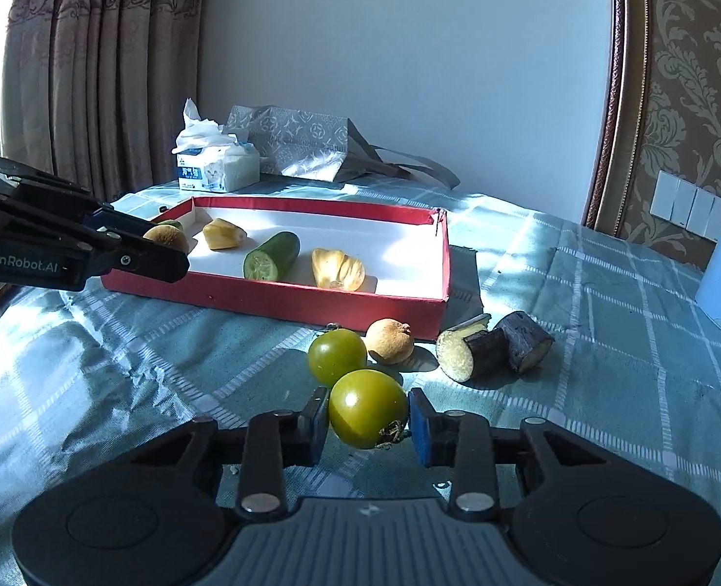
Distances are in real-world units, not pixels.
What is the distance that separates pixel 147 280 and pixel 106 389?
11.6cm

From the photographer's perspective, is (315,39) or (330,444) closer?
(330,444)

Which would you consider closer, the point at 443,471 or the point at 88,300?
the point at 443,471

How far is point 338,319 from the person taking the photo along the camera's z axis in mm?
254

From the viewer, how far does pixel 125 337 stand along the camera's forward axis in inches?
9.33

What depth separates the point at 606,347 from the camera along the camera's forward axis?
25.3cm

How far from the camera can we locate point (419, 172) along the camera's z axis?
2.215 ft

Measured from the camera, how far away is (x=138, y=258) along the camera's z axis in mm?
151

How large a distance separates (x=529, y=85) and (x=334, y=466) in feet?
2.561

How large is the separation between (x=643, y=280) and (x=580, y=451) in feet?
1.461

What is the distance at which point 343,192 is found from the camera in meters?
0.576

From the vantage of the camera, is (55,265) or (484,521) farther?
(55,265)

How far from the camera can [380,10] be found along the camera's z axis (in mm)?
701

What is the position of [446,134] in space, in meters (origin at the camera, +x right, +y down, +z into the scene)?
(0.193, -0.362, 0.764)

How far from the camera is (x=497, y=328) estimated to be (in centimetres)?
21.9

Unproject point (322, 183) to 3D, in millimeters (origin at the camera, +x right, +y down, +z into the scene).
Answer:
(-66, -192, 618)

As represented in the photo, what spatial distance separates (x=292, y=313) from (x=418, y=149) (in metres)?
0.685
